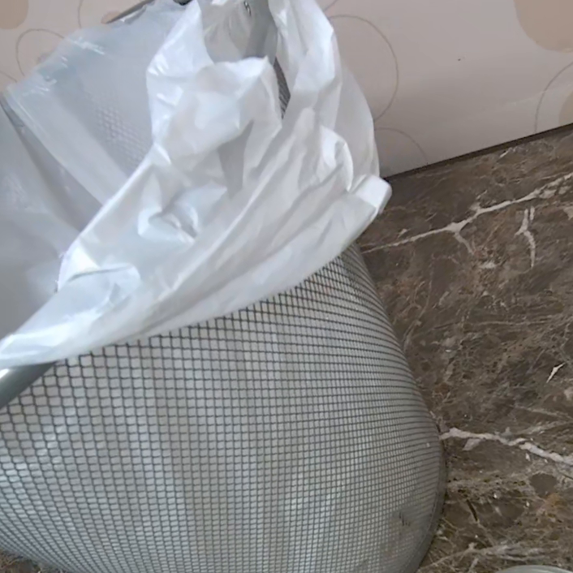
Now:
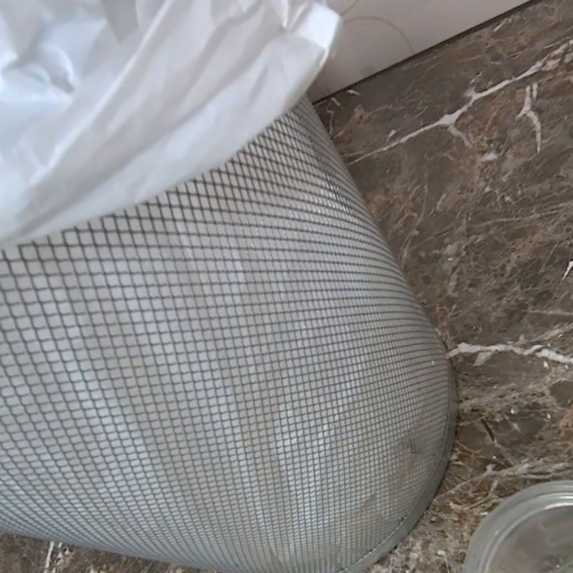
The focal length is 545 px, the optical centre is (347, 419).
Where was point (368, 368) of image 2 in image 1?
[373, 446]
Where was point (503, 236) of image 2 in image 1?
[496, 337]
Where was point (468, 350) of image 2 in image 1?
[459, 435]
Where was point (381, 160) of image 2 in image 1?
[392, 253]
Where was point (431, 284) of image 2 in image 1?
[429, 371]
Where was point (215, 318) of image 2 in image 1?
[255, 396]
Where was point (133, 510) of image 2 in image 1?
[158, 553]
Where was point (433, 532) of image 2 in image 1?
out of view
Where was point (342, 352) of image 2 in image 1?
[352, 431]
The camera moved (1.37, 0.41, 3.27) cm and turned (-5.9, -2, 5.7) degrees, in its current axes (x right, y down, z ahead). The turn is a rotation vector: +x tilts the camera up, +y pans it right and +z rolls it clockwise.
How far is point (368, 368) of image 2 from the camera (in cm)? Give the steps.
Match in image 1: (373, 446)
Lens distortion: small
Corrected for the turn = (373, 446) rotated by (5.9, 2, -5.7) degrees = (392, 386)
Shift in x = 392 - 368 = 24 px
Pixels from centre = 392 - 347 = 45 px
Depth = (focal length × move right - pixels from centre × move ahead) / shift = (545 × 1.37 - 45 × 3.27) / 24 = (746.65 - 147.15) / 24 = 599.5 / 24 = 25.0 cm
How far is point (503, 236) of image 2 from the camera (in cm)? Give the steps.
Match in image 1: (496, 337)
Lens distortion: small, but non-square pixels can throw off triangulation
Depth ≈ 38.8 cm
